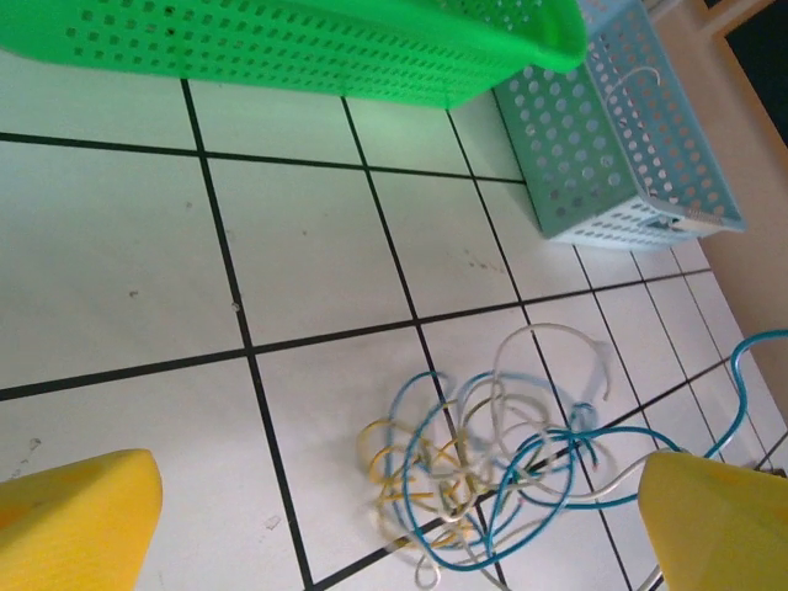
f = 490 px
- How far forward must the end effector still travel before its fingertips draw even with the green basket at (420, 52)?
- 8.8 inches
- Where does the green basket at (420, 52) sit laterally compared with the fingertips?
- 0.5 inches to the right
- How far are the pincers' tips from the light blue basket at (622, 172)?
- 12.0 inches
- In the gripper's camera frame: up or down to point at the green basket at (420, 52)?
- up
